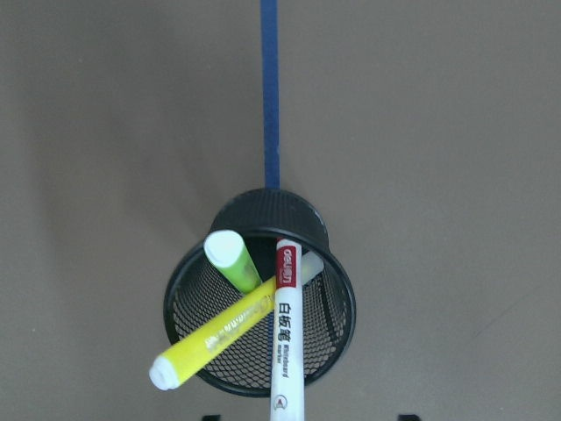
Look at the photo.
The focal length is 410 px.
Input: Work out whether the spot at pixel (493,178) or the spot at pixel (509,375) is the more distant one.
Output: the spot at pixel (509,375)
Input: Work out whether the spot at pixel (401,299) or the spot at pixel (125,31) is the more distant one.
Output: the spot at pixel (401,299)
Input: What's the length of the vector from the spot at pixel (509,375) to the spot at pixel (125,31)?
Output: ~14.1 inches
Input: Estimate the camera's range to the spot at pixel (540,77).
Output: ~9.8 inches
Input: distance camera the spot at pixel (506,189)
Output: ~10.5 inches
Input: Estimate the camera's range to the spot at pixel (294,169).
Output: ~10.5 inches
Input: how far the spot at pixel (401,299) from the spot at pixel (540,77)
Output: ~6.6 inches
